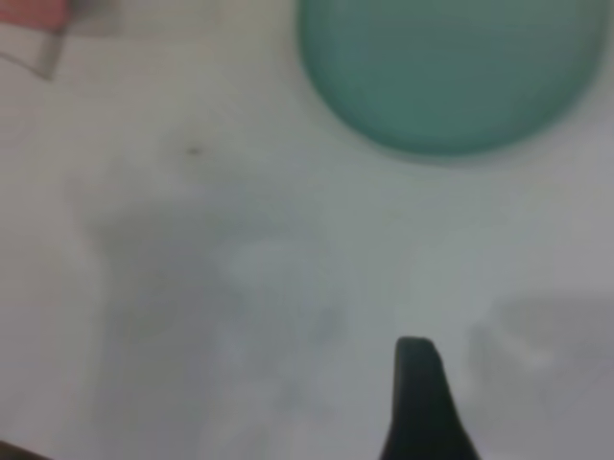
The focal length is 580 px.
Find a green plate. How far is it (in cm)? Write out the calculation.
Location: (448, 77)
Edge pixels: (311, 77), (590, 77)
Span in the image = 590 - 311 = 279 px
Physical span ≈ 17.6 cm
Distance from the camera = focal length × physical span / span in the image = 580 × 17.6 / 279 = 36.6 cm
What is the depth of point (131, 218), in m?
0.436
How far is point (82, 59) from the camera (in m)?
0.468
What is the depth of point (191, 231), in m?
0.422
